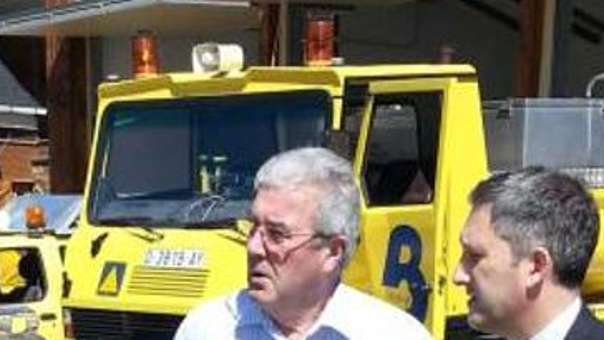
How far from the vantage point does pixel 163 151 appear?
740 centimetres

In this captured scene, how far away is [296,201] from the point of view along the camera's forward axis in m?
2.74

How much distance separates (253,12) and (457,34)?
9.92 ft

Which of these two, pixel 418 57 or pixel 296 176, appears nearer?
pixel 296 176

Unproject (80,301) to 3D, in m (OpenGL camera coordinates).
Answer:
(-1.32, -0.78, -7.23)

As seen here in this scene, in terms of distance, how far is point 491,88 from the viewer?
17.0 m

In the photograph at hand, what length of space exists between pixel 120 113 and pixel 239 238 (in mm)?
1406

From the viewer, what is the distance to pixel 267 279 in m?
2.72

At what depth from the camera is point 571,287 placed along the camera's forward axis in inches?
104

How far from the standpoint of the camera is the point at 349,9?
14.7m

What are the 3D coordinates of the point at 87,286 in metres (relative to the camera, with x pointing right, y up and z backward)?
(-1.28, -0.69, -7.24)

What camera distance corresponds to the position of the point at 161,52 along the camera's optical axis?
16.6 meters

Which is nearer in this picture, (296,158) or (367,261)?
(296,158)

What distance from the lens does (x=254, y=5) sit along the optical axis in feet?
46.0

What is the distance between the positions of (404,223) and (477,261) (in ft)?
13.5

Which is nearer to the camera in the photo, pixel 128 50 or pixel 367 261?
pixel 367 261

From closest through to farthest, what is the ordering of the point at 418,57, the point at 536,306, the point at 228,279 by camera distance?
the point at 536,306 → the point at 228,279 → the point at 418,57

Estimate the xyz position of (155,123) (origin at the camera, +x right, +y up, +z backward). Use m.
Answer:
(-0.90, 0.28, -7.45)

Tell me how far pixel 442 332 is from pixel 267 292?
157 inches

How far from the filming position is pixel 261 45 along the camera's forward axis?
14.1 metres

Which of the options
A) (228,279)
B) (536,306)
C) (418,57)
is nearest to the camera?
(536,306)

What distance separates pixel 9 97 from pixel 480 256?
17772 millimetres

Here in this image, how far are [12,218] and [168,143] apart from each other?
405 centimetres
